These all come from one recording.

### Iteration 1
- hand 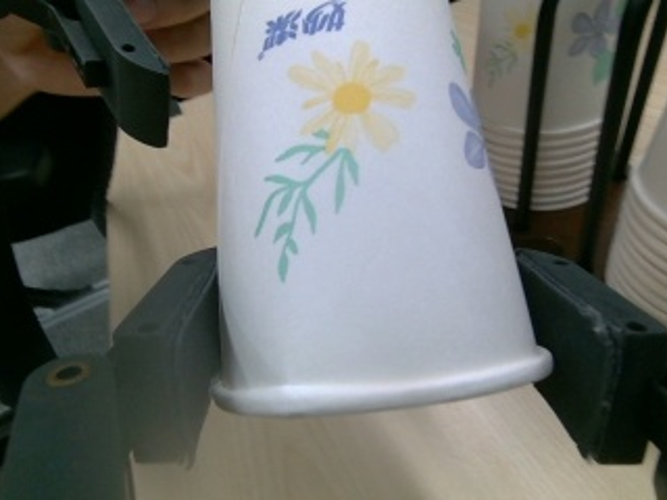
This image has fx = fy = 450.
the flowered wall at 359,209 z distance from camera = 6.2 centimeters

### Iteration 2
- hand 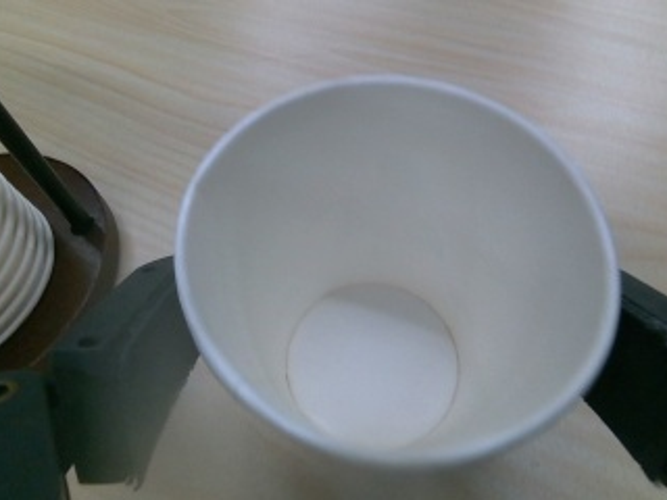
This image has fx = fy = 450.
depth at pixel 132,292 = 7.8 centimeters
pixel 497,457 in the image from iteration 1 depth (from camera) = 16.1 centimeters
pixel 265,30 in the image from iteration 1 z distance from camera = 6.8 centimeters
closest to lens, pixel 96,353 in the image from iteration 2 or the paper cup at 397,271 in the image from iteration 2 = pixel 96,353 in the image from iteration 2
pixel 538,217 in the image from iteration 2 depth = 8.7 centimeters
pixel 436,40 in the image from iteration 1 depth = 6.9 centimeters
